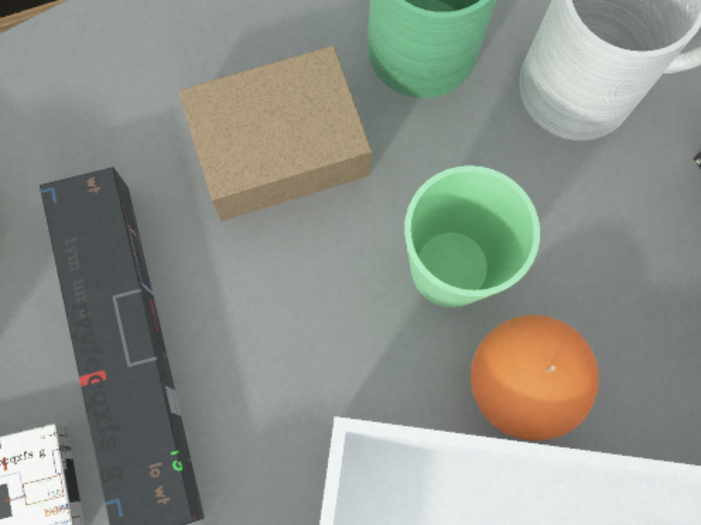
<question>What's the depth of the spot at <86, 333> in this frame?</question>
<answer>Estimated at 446 millimetres.</answer>
<question>Report the depth value at the spot at <68, 254>.</question>
<answer>The depth is 456 millimetres.</answer>
<question>Which is farther out, the spot at <484, 257> or the spot at <670, 47>?</question>
<answer>The spot at <484, 257>, I'd say.</answer>
<question>If I drew a straight line from the mug near <625, 10> to the spot at <484, 257>, how long would it be?</question>
<answer>Approximately 162 millimetres.</answer>
<question>Work out how far the mug near <625, 10> is from the camera's viewpoint.</question>
<answer>That's 491 millimetres.</answer>
<question>what is distance of the spot at <225, 302> to the camera</question>
<answer>About 488 millimetres.</answer>
<question>is the camera less than 200 millimetres away from the spot at <550, 498></question>
<answer>No</answer>
